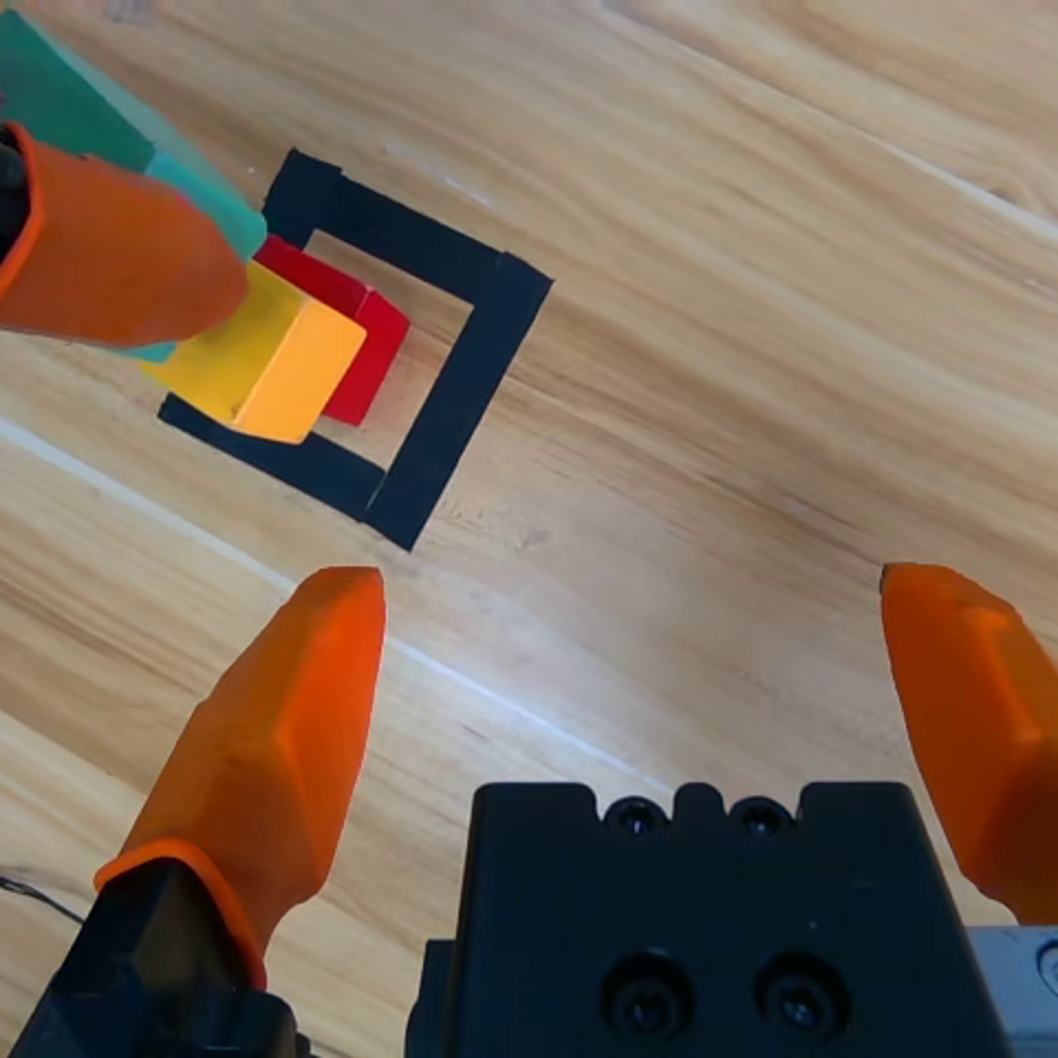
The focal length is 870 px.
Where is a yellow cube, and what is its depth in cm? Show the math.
Location: (263, 373)
Endpoints: (216, 418), (294, 287)
Size in pixels = sqrt((294 - 216)^2 + (418 - 287)^2) = 152 px
Real size: about 3.8 cm
Distance from the camera = focal length * real size / size in pixels = 870 * 3.8 / 152 = 21.8 cm
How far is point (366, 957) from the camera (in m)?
0.29
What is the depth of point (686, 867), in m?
0.07
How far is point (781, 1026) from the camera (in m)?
0.06
